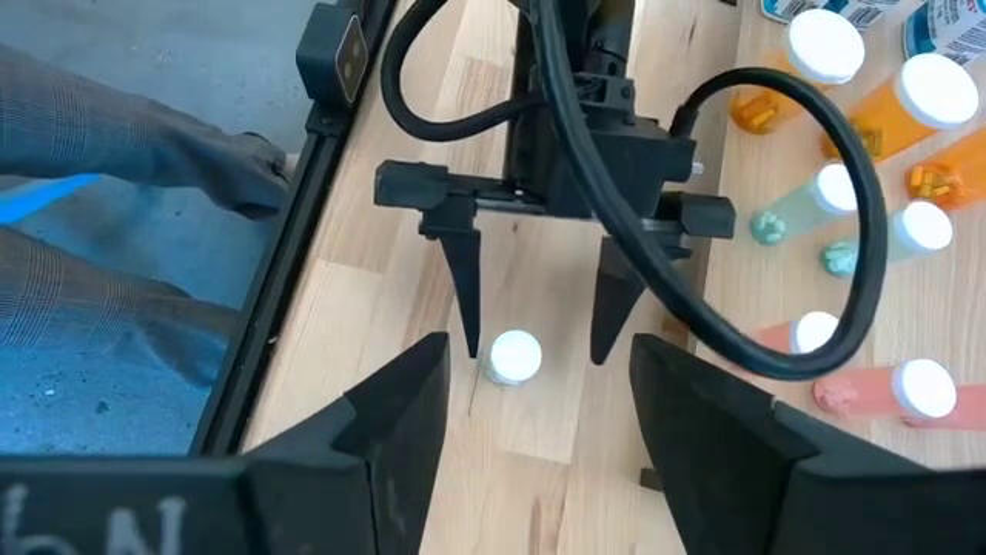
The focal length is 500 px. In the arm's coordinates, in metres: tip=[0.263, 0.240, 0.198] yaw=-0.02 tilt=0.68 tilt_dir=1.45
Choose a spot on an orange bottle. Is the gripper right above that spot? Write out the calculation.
Orange bottle: pixel (946, 179)
Where the gripper would land: (475, 417)
Gap right in the picture ≈ 0.293 m
Gap up in the picture ≈ 0.144 m
Picture right, in the arm's axes = (cos(yaw), sin(yaw)) = (cos(-0.02), sin(-0.02)) = (1.000, -0.020)
Picture up, in the arm's axes = (-sin(yaw), cos(yaw)) = (0.020, 1.000)
Move = gap right × picture right + gap up × picture up = 0.293 × (1.000, -0.020) + 0.144 × (0.020, 1.000) = (0.296, 0.138) m
Goal = tip + move = (0.263, 0.240) + (0.296, 0.138) = (0.559, 0.378) m
Distance to move = √(0.296² + 0.138²) = 0.327 m
Lined up (within 0.02 m)? 0.327 ≥ 0.02, so no
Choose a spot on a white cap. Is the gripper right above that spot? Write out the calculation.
White cap: pixel (935, 90)
Where the gripper would land: (475, 417)
Gap right in the picture ≈ 0.248 m
Gap up in the picture ≈ 0.172 m
Picture right, in the arm's axes = (cos(yaw), sin(yaw)) = (cos(-0.02), sin(-0.02)) = (1.000, -0.020)
Picture up, in the arm's axes = (-sin(yaw), cos(yaw)) = (0.020, 1.000)
Move = gap right × picture right + gap up × picture up = 0.248 × (1.000, -0.020) + 0.172 × (0.020, 1.000) = (0.251, 0.167) m
Goal = tip + move = (0.263, 0.240) + (0.251, 0.167) = (0.514, 0.407) m
Distance to move = √(0.251² + 0.167²) = 0.301 m
Lined up (within 0.02 m)? 0.301 ≥ 0.02, so no
